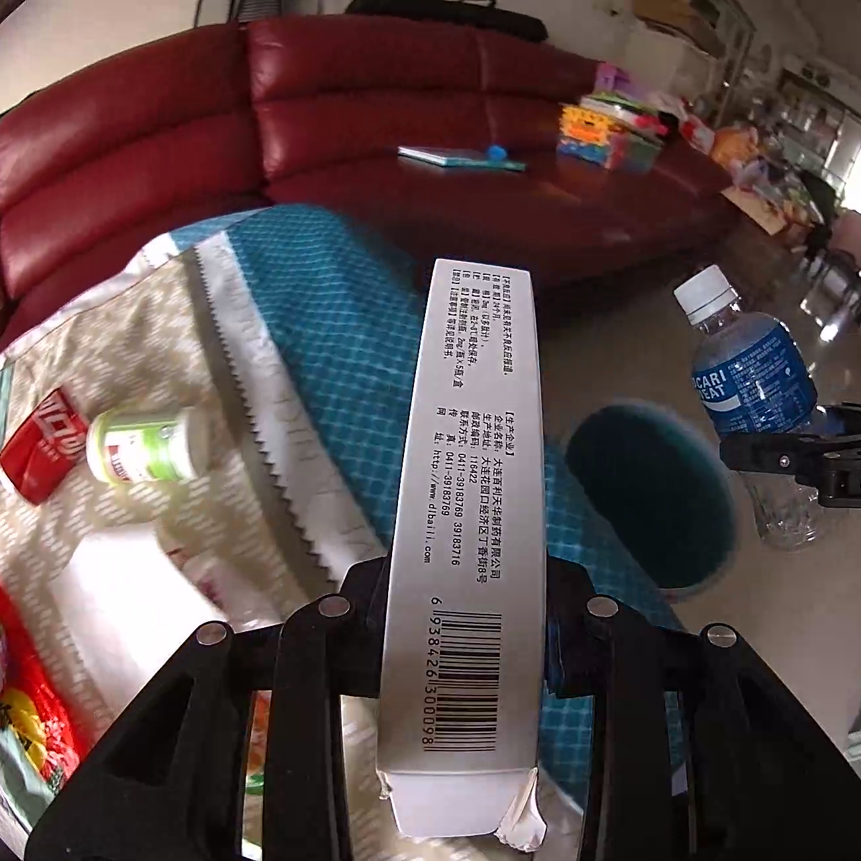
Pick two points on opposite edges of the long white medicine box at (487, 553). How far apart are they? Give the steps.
Real span ≈ 3.3 cm
Edge pixels: (391, 553), (545, 553)
Span in the image = 545 − 391 = 154 px
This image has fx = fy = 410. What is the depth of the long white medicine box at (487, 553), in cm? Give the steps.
Depth = focal length × real span ÷ span in the image = 410 × 3.3 ÷ 154 = 8.8 cm
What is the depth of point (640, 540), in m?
0.471
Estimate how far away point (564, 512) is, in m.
0.262
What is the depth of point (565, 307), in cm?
91.7
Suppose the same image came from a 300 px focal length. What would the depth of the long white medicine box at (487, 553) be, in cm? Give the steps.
Depth = focal length × real span ÷ span in the image = 300 × 3.3 ÷ 154 = 6.4 cm
